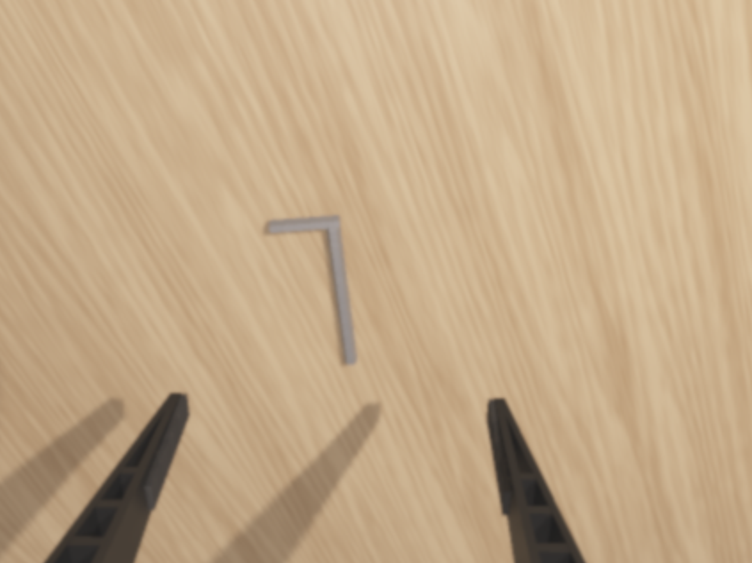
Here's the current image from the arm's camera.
fingertips → the spot at pixel x=276, y=50: 9 centimetres
fingertips to the hex key: 4 centimetres
